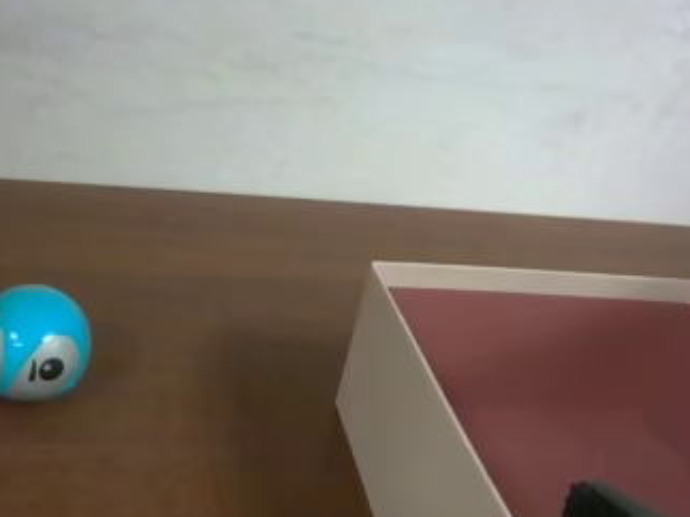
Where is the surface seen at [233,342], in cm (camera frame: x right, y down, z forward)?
(-7.0, 5.2, 42.5)

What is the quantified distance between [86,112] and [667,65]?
519mm

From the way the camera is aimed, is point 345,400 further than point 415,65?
No

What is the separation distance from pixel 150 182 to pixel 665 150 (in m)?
0.495

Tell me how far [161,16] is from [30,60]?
11.0 cm

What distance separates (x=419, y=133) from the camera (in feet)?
2.121

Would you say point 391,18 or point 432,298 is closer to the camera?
point 432,298

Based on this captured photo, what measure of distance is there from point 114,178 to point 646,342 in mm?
424

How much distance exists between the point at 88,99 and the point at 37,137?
0.182ft

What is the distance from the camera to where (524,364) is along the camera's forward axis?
1.345ft

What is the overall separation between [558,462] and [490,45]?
1.221 ft

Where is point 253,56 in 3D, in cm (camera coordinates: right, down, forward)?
(-7.7, -16.7, 57.2)

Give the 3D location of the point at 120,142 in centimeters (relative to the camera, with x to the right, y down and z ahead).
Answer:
(-19.3, -10.0, 57.6)

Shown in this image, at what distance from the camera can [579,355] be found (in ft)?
1.366

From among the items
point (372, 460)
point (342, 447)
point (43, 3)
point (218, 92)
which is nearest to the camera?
point (372, 460)

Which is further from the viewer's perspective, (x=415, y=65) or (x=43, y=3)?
(x=415, y=65)

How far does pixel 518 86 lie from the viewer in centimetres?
65.0

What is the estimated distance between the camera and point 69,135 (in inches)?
22.07

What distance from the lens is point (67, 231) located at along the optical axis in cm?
50.3

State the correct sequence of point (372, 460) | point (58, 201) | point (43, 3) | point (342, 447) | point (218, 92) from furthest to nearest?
point (218, 92) > point (58, 201) > point (43, 3) > point (342, 447) > point (372, 460)

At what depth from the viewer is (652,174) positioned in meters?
0.735

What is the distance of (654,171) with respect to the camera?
0.734 meters

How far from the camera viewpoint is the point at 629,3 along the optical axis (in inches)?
25.16
